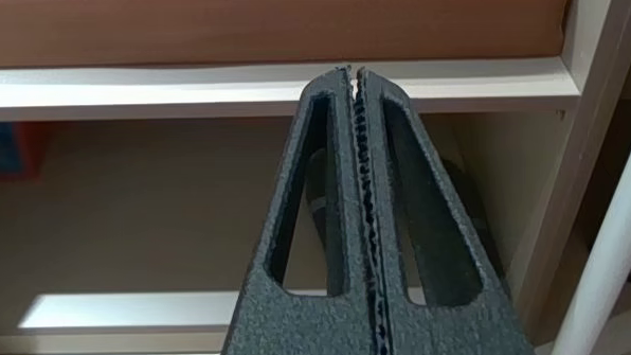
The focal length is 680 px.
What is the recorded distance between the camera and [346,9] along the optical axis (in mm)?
612

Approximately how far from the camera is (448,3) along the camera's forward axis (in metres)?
0.614

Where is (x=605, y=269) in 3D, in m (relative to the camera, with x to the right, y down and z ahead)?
(0.282, 0.089, 0.678)

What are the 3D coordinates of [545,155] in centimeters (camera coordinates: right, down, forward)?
(23.9, -2.4, 71.7)

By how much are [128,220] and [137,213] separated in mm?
17

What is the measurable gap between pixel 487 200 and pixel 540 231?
195 mm

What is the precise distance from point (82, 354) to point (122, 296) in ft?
0.316

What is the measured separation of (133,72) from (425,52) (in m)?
0.280

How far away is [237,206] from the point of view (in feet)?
3.299

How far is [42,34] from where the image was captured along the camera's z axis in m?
0.617

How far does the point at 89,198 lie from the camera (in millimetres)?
1012

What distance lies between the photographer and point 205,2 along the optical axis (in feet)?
1.970

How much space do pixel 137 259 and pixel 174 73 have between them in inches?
15.22

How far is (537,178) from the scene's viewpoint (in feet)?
2.437

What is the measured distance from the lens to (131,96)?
0.616m

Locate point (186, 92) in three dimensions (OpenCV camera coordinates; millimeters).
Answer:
(-119, -78, 618)

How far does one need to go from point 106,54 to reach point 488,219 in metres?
0.568

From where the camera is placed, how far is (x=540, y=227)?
0.750 m
